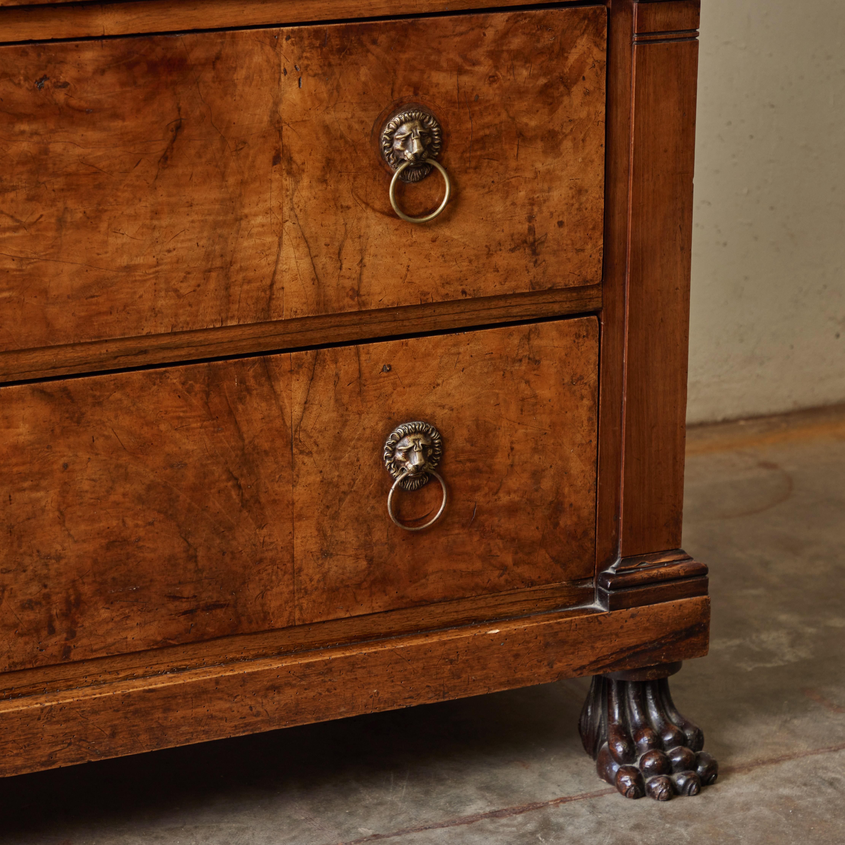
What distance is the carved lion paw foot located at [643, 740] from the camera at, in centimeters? 176.0 cm
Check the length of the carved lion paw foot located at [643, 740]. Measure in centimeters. 13.2 cm
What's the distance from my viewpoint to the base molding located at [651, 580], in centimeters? 171.2 cm
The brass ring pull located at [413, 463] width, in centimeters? 4.4 cm
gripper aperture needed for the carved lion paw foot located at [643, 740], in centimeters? 9.1 cm
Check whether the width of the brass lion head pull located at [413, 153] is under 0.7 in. nope
